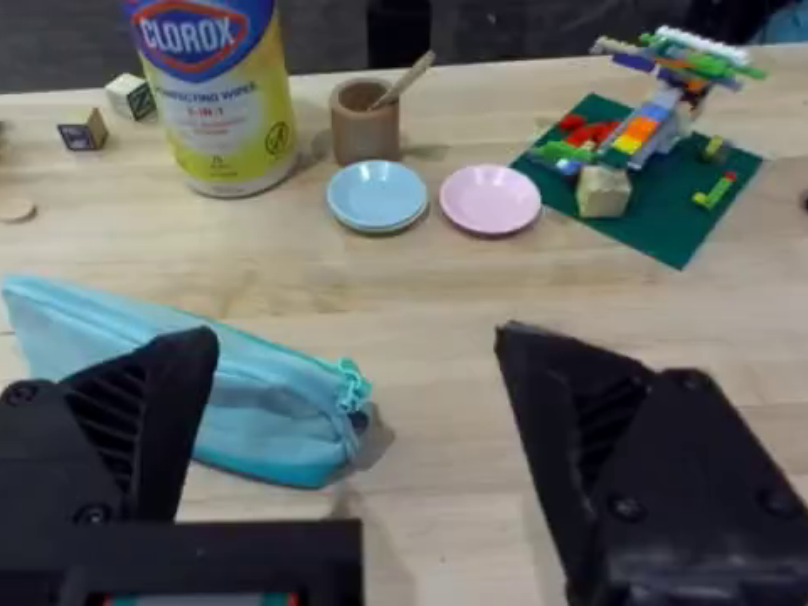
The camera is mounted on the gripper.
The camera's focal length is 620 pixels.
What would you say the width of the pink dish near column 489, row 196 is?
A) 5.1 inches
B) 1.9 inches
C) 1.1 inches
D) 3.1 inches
D) 3.1 inches
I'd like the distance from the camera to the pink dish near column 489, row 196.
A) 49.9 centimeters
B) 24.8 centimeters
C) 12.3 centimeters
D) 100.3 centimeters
A) 49.9 centimeters
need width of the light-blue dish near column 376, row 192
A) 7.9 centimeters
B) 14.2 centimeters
A) 7.9 centimeters
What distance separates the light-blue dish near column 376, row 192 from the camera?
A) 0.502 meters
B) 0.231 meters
A) 0.502 meters
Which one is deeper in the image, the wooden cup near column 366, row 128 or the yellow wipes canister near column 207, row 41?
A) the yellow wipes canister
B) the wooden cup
B) the wooden cup
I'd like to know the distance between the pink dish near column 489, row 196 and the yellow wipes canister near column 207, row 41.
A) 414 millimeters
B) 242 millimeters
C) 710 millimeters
B) 242 millimeters
